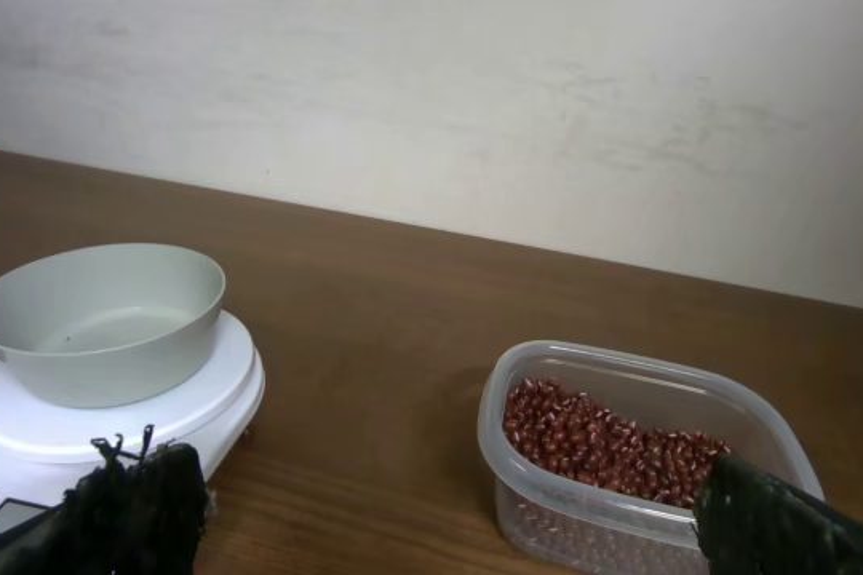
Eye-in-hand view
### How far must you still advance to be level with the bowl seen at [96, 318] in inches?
8.6

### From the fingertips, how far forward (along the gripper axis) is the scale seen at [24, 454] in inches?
4.7

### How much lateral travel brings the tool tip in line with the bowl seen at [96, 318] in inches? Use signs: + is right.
-9.2

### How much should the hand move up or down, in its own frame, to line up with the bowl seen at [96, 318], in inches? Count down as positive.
3.3

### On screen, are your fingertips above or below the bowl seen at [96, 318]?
below

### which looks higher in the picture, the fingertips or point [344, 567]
the fingertips

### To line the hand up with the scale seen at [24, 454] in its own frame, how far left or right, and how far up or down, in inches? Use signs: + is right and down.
-8.4, 4.2

